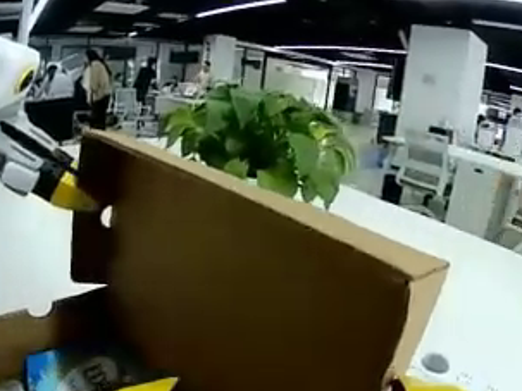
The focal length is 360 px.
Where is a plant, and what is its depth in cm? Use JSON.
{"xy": [278, 140], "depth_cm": 60.7}
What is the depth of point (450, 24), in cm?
452.5
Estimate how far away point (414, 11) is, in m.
4.415
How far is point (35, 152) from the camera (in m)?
0.282
